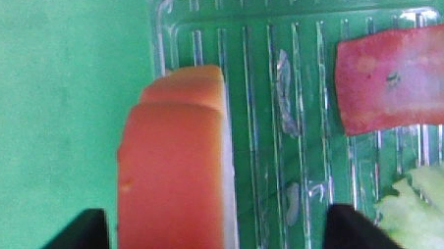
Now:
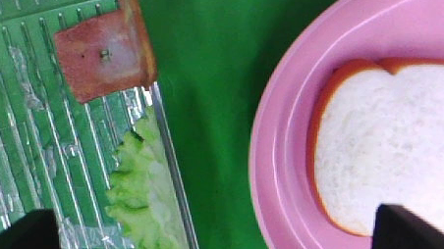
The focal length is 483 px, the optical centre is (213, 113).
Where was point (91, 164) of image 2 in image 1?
hidden
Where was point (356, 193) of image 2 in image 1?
out of view
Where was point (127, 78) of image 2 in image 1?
[415, 113]
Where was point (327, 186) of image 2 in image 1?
out of view
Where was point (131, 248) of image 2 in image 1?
out of view
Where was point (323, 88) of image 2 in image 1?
out of view
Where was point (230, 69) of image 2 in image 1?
out of view
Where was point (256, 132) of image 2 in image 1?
out of view
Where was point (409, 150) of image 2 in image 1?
out of view
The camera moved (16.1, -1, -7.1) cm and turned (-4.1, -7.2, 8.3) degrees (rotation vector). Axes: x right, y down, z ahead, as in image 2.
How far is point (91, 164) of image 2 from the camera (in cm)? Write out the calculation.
Match in image 1: hidden, so can't triangulate
Depth by eye ≈ 28.4 cm
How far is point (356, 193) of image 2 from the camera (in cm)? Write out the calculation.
Match in image 1: out of view, so can't triangulate
Depth by eye ≈ 25.8 cm
